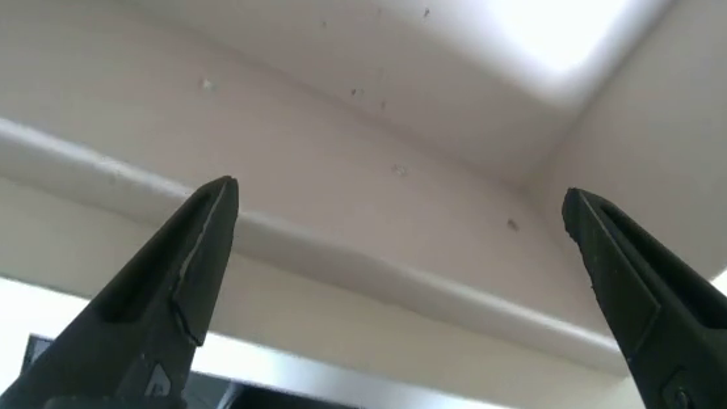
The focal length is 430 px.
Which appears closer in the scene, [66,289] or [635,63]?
[66,289]

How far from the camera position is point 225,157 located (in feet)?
0.542

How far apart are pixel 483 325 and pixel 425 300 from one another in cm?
3.0

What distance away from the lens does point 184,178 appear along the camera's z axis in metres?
0.145

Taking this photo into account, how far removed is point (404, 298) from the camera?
16.7cm

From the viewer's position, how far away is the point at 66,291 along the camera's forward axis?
0.114m

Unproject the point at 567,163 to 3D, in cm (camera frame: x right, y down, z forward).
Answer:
(13.1, -2.6, 27.1)

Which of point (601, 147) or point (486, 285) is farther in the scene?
point (601, 147)

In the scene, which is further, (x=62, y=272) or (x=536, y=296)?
(x=536, y=296)

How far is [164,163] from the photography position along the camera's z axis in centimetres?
14.7

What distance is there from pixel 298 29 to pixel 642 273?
21.3cm

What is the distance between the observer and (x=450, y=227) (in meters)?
0.207

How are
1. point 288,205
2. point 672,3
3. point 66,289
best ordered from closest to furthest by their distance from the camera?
point 66,289 → point 288,205 → point 672,3

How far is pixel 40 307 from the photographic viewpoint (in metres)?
0.113

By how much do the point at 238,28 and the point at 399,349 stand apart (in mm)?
192

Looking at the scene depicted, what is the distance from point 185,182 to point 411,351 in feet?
0.319

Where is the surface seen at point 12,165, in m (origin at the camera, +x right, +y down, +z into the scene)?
(-0.105, -0.012, 0.131)

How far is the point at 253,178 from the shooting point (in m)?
0.163

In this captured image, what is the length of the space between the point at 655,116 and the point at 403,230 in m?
0.151

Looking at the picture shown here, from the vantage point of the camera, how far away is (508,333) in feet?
0.593

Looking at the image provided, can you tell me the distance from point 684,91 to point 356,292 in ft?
0.629

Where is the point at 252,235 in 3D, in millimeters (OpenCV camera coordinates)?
(-38, 11, 150)

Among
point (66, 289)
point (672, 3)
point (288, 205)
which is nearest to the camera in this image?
point (66, 289)
